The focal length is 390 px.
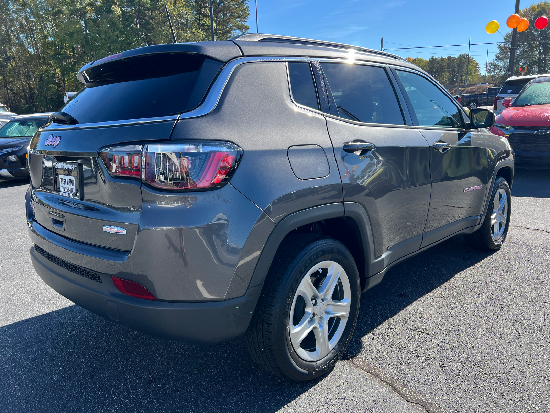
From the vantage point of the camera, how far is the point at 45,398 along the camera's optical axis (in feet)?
6.94

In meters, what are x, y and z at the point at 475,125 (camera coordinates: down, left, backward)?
(-0.73, -1.81, -3.55)

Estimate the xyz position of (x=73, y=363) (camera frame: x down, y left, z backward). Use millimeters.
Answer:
(965, 1238, -2416)

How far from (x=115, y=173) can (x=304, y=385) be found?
152 centimetres

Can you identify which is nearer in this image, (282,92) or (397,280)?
(282,92)

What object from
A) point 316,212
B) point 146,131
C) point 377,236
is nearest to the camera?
point 146,131

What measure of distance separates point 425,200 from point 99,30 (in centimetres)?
4778

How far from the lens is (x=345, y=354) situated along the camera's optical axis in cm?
250

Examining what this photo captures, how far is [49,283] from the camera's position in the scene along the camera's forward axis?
2.28 m

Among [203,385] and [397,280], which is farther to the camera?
[397,280]

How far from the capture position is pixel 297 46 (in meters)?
2.33

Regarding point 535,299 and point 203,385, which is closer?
point 203,385

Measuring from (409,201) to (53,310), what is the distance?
2.84 meters

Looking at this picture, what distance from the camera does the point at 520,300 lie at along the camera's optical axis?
3104 mm

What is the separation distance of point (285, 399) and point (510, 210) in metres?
3.45

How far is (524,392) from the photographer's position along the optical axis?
6.89ft

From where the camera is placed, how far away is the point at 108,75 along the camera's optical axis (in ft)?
7.64

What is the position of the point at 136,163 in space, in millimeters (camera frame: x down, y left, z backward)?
(-189, 614, -1741)

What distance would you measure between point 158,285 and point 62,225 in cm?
80

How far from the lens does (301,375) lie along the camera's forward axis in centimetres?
212

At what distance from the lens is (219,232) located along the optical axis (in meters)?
1.70

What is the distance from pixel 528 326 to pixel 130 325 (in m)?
2.63

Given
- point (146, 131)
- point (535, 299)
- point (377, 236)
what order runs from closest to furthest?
point (146, 131) < point (377, 236) < point (535, 299)
